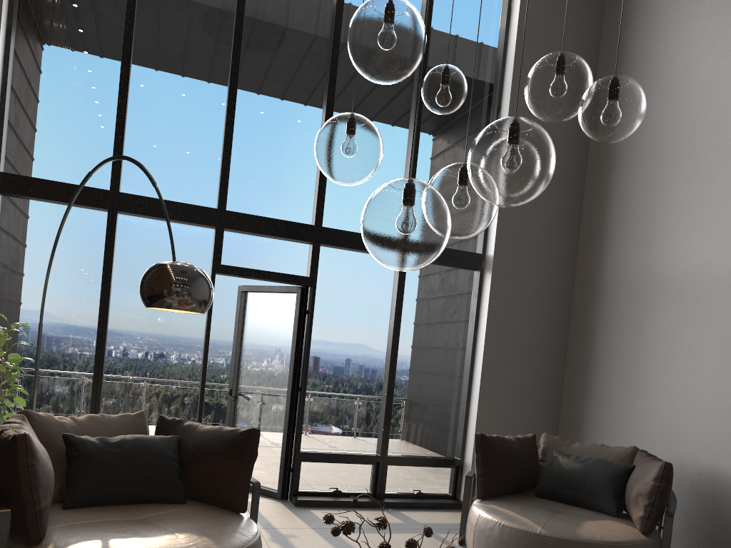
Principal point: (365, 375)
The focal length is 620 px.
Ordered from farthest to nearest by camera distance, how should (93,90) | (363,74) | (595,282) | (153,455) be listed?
(595,282)
(93,90)
(153,455)
(363,74)

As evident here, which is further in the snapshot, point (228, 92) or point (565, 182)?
point (565, 182)

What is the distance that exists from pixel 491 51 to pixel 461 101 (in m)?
4.65

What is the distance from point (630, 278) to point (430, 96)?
402 centimetres

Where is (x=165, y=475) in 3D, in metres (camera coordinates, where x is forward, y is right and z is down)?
(3.61, -1.15, 0.58)

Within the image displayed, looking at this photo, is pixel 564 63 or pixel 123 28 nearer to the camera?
pixel 564 63

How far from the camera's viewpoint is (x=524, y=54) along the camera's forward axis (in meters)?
6.02

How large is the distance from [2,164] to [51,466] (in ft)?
10.0

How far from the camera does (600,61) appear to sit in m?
6.27

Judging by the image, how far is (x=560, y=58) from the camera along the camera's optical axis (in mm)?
2001

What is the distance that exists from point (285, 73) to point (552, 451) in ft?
13.2

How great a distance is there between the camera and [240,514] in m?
3.67

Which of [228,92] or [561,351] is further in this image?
[561,351]

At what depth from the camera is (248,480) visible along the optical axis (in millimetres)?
3708

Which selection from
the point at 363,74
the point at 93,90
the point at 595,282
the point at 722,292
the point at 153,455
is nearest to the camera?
the point at 363,74

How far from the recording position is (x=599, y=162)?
6151 mm

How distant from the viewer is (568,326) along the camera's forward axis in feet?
20.9

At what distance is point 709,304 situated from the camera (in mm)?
4782

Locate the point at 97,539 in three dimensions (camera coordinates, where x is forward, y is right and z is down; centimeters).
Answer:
(289, -124, 76)

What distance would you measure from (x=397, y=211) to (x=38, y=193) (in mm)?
4384

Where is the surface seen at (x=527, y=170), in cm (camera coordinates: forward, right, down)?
(163, 42, -53)

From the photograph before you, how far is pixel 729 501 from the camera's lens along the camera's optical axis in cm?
448

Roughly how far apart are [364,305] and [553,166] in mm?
4278
